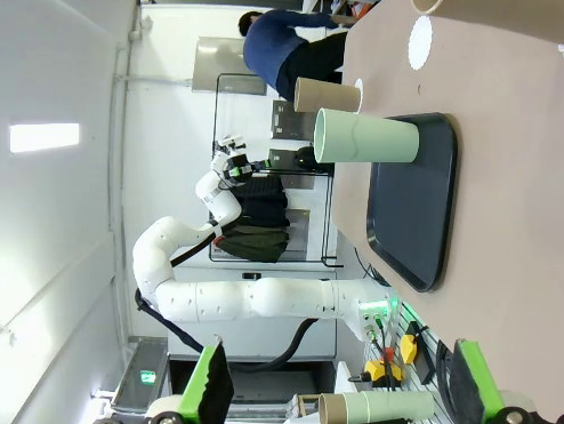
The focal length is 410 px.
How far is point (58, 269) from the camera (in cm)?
253.8
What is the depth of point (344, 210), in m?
1.11
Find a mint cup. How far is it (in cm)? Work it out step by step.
Position in the image: (348, 137)
Edges: (314, 136), (418, 136)
Span in the image = 418 - 314 = 104 px
Actual span ~ 16.7 cm
Distance from the camera = focal length * actual span / span in the image = 410 * 16.7 / 104 = 65.8 cm
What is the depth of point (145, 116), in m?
3.65
